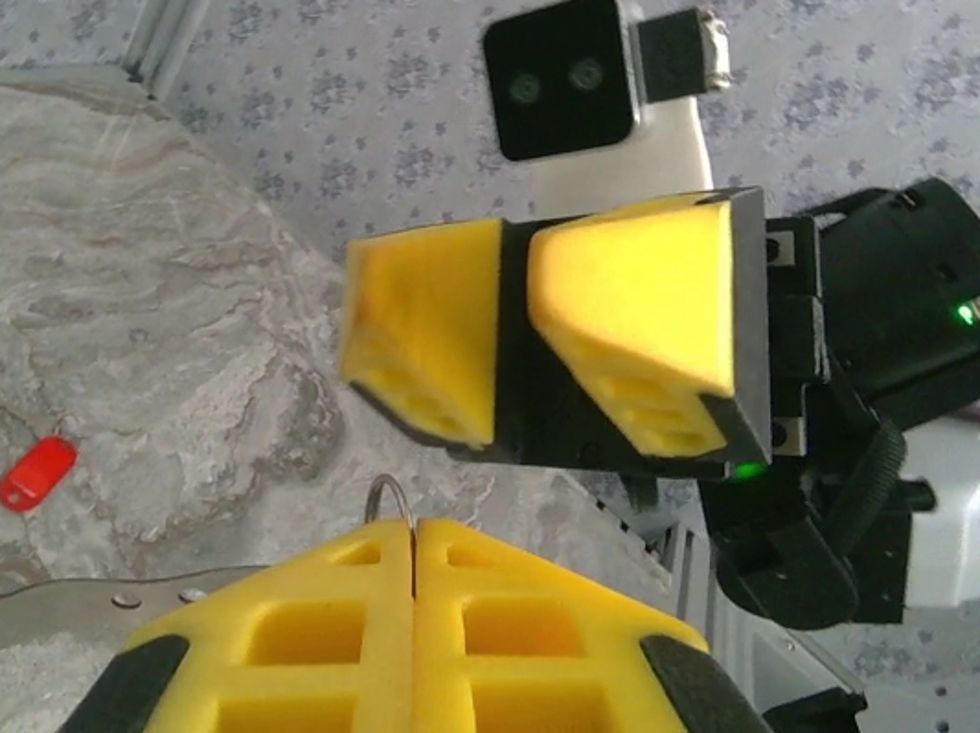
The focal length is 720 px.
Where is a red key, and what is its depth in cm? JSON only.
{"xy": [37, 474], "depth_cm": 37.1}
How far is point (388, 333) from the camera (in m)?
0.140
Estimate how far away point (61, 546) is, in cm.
35.8
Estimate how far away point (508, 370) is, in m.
0.184
